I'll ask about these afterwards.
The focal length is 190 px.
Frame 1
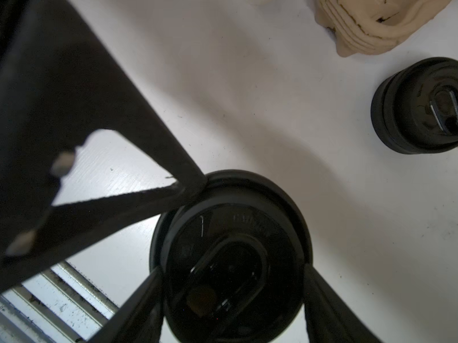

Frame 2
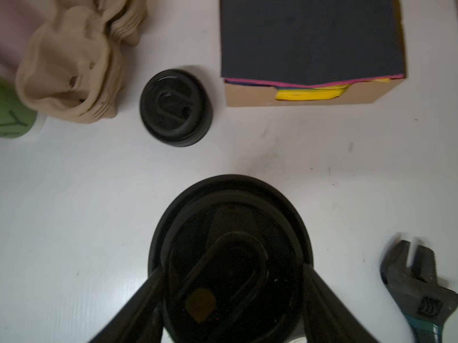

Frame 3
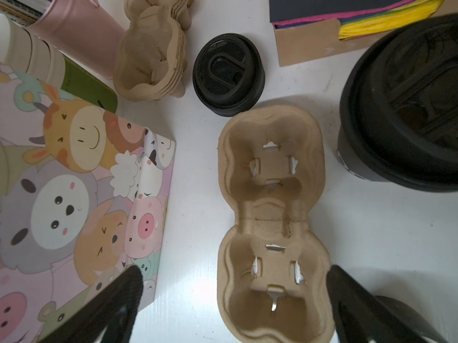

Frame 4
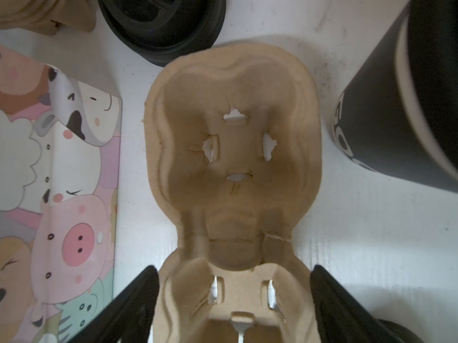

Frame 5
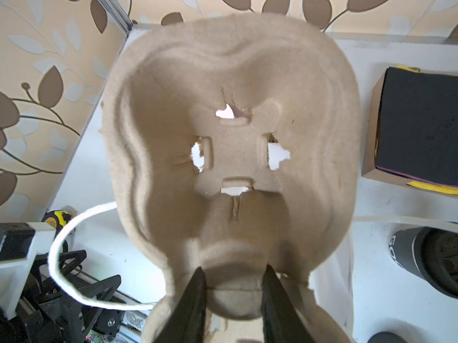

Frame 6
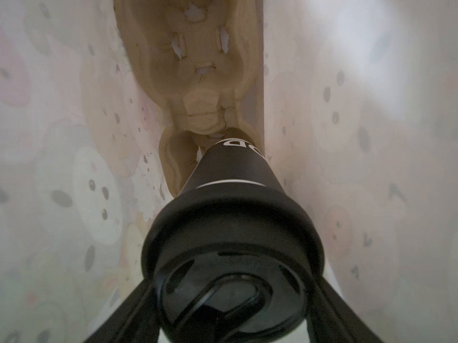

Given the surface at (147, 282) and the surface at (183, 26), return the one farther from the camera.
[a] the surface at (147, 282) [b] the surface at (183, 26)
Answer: [b] the surface at (183, 26)
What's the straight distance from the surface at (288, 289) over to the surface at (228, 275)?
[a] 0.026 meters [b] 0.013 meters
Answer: [a] 0.026 meters
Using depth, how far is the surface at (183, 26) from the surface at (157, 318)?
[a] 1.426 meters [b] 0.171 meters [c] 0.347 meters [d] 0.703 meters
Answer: [b] 0.171 meters
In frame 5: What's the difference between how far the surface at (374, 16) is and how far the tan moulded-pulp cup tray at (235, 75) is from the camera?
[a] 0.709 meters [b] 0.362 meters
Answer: [b] 0.362 meters
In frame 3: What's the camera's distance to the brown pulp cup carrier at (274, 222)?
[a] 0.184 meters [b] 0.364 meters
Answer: [a] 0.184 meters
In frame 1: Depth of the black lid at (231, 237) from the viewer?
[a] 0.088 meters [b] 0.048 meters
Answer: [a] 0.088 meters
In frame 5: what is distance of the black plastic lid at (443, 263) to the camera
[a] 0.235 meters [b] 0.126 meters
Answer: [a] 0.235 meters
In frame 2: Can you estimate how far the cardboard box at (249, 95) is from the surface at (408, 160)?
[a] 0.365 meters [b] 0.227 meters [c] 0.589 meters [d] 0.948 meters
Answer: [b] 0.227 meters
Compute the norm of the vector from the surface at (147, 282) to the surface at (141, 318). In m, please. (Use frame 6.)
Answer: 0.014 meters
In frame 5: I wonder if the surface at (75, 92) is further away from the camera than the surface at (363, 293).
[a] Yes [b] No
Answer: [a] Yes
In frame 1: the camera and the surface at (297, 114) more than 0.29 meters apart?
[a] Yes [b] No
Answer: [b] No
